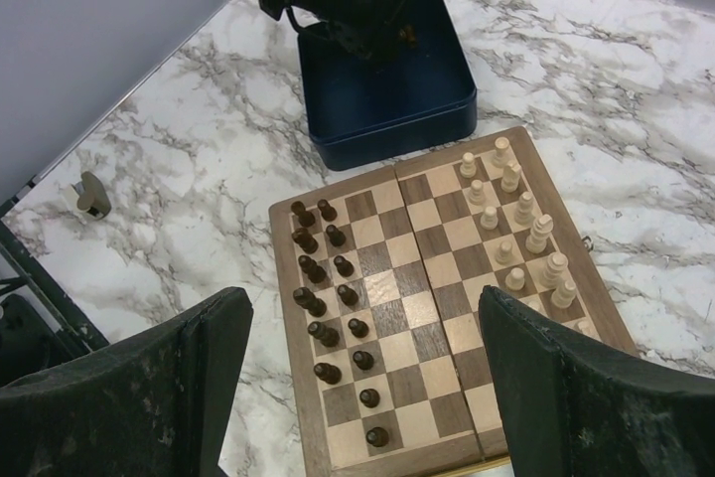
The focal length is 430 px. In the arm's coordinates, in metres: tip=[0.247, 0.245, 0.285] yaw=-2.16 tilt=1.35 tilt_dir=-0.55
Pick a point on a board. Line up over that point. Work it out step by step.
Board: at (417, 248)
Where the gripper would land: (426, 393)
Offset right in the image: about -0.001 m
Offset up in the image: about 0.131 m
Image right, in the arm's axes = (cos(yaw), sin(yaw)) = (cos(-2.16), sin(-2.16)) = (-0.556, -0.831)
Image up, in the arm's axes = (-sin(yaw), cos(yaw)) = (0.831, -0.556)
Move = offset right * image right + offset up * image up = -0.001 * (-0.556, -0.831) + 0.131 * (0.831, -0.556) = (0.109, -0.072) m
New position = tip + move = (0.247, 0.245) + (0.109, -0.072) = (0.356, 0.173) m
Distance to move = sqrt(0.109^2 + (-0.072)^2) = 0.131 m
Lined up to begin with (within 0.02 m)? 0.131 >= 0.02, so no
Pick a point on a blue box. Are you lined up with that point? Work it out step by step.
Blue box: at (358, 134)
Where the gripper would land: (426, 393)
Offset right in the image: about -0.055 m
Offset up in the image: about 0.255 m
Image right, in the arm's axes = (cos(yaw), sin(yaw)) = (cos(-2.16), sin(-2.16)) = (-0.556, -0.831)
Image up, in the arm's axes = (-sin(yaw), cos(yaw)) = (0.831, -0.556)
Move = offset right * image right + offset up * image up = -0.055 * (-0.556, -0.831) + 0.255 * (0.831, -0.556) = (0.242, -0.096) m
New position = tip + move = (0.247, 0.245) + (0.242, -0.096) = (0.489, 0.149) m
Distance to move = sqrt(0.242^2 + (-0.096)^2) = 0.260 m
Lined up (within 0.02 m)? 0.260 >= 0.02, so no
